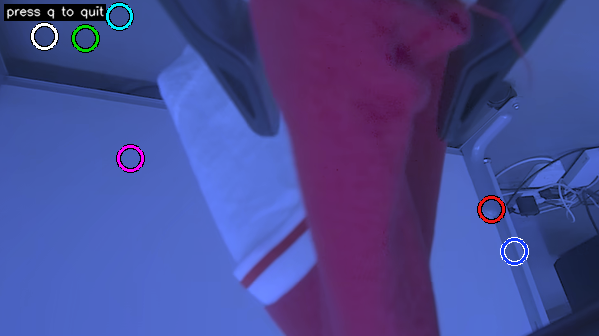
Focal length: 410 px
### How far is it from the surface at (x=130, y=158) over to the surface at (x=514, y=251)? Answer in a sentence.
From the surface at (x=130, y=158) to the surface at (x=514, y=251) it is 30.1 in.

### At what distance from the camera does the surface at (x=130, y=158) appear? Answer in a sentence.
The depth of the surface at (x=130, y=158) is 27.3 in.

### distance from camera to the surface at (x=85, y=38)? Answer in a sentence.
The image puts the surface at (x=85, y=38) at a depth of 28.8 in.

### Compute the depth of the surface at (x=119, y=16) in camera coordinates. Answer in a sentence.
Looking through the camera, the surface at (x=119, y=16) is about 27.4 in away.

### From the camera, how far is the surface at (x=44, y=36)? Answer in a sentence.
From the viewpoint of this photo, the surface at (x=44, y=36) is 28.5 in away.

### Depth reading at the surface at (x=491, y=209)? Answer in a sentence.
The camera sees the surface at (x=491, y=209) at a depth of 33.8 in.

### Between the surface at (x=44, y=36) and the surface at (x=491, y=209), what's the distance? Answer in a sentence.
The distance from the surface at (x=44, y=36) to the surface at (x=491, y=209) is 36.6 in.

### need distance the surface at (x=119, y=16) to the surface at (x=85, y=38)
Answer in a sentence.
The segment joining the surface at (x=119, y=16) and the surface at (x=85, y=38) has a length of 3.3 in.

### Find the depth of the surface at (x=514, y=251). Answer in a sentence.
The camera depth at the surface at (x=514, y=251) is 31.9 in.

